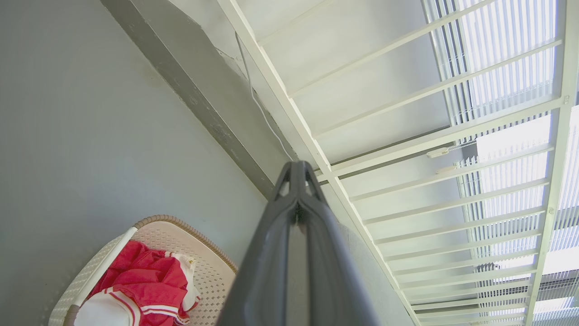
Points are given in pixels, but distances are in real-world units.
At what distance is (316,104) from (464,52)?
1.838 ft

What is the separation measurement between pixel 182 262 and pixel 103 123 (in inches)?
13.64

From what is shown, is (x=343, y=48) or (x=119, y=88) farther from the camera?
(x=343, y=48)

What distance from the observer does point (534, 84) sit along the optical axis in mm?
725

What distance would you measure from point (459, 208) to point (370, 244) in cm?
46.6

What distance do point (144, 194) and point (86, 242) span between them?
0.14 meters

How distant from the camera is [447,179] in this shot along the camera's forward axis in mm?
995

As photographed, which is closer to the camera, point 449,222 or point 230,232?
point 230,232

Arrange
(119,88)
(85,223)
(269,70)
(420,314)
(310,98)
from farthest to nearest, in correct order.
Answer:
(420,314), (310,98), (269,70), (119,88), (85,223)

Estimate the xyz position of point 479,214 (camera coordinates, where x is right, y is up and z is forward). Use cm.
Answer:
(93.7, -28.8, 105.6)

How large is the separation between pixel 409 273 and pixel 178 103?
1550 mm

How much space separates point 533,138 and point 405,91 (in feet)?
1.72

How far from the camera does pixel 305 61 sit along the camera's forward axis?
93.2 cm

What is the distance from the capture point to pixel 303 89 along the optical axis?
2.506 feet

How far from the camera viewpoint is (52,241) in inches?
13.44

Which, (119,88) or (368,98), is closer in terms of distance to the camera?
(119,88)

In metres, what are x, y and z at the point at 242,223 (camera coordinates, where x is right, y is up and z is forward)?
(-0.157, -0.229, 0.746)

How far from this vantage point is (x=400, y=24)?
801 millimetres

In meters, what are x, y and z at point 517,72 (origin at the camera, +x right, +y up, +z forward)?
(0.783, 0.286, 0.717)

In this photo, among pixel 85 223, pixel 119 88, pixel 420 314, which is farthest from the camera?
pixel 420 314

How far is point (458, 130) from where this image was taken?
30.57 inches

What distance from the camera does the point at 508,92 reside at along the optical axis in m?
0.76

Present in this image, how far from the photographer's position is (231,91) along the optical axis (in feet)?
2.68
